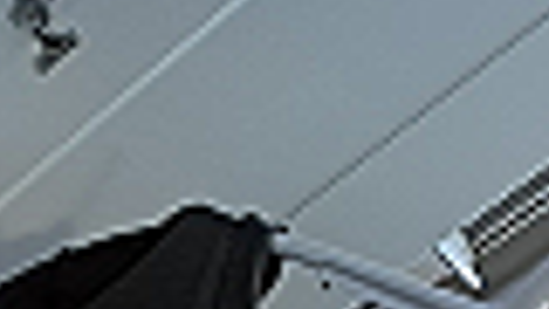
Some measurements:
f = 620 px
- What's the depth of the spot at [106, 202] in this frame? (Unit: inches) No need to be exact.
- 24 in.
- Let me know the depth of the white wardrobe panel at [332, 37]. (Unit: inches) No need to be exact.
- 22 in.
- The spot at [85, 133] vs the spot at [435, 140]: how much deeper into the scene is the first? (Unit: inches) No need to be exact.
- 5 in.
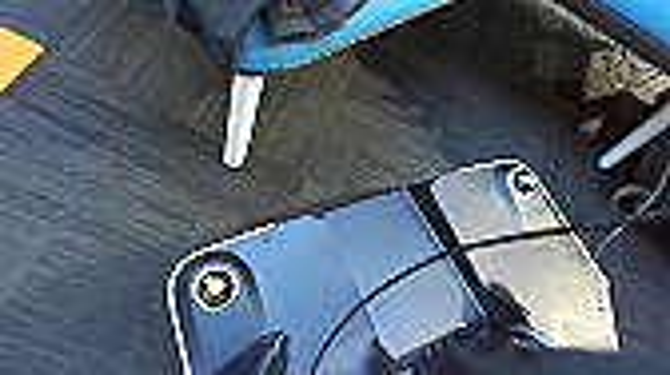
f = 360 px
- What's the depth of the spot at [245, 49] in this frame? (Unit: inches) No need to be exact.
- 17 in.
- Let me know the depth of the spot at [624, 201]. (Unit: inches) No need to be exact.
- 44 in.
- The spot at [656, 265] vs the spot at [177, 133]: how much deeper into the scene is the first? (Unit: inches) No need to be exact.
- 13 in.
